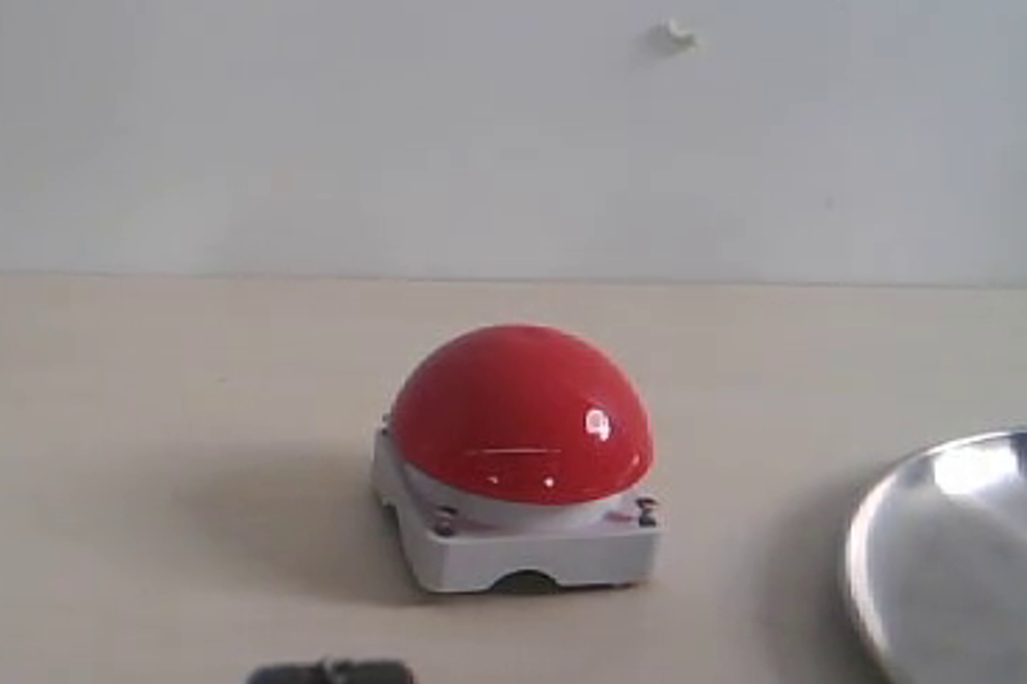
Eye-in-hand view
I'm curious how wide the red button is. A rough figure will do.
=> 88mm
